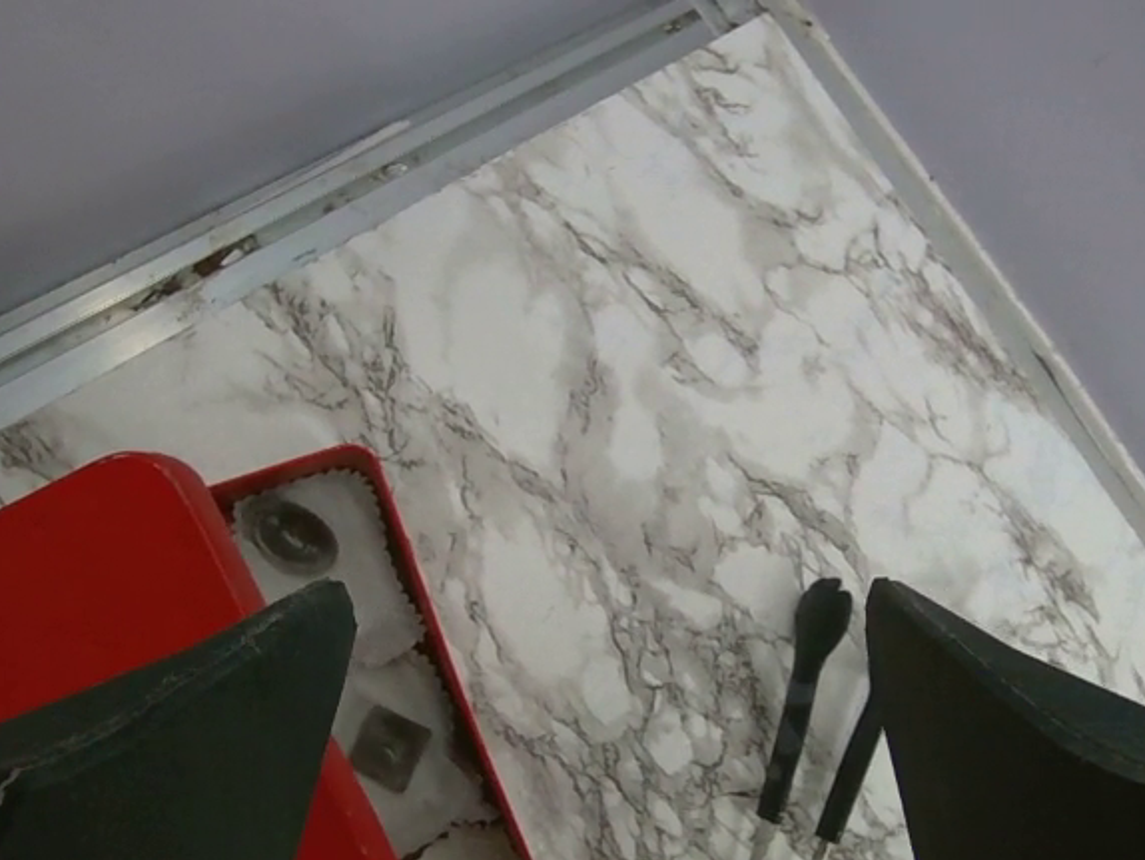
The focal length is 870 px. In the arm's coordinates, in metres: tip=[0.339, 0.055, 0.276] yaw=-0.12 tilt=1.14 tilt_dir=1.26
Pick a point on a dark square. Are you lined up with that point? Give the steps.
Dark square: pixel (389, 743)
Going straight down, the gripper lands at: (403, 655)
Error right in the image ≈ -0.003 m
Error up in the image ≈ -0.036 m
Image right, in the arm's axes = (cos(yaw), sin(yaw)) = (cos(-0.12), sin(-0.12)) = (0.993, -0.120)
Image up, in the arm's axes = (-sin(yaw), cos(yaw)) = (0.120, 0.993)
Move = error right × image right + error up × image up = -0.003 × (0.993, -0.120) + (-0.036) × (0.120, 0.993) = (-0.007, -0.035) m
Target = tip + move = (0.339, 0.055) + (-0.007, -0.035) = (0.332, 0.020) m
Distance to move = √((-0.007)² + (-0.035)²) = 0.036 m
Lined up (within 0.02 m)? 0.036 ≥ 0.02, so no
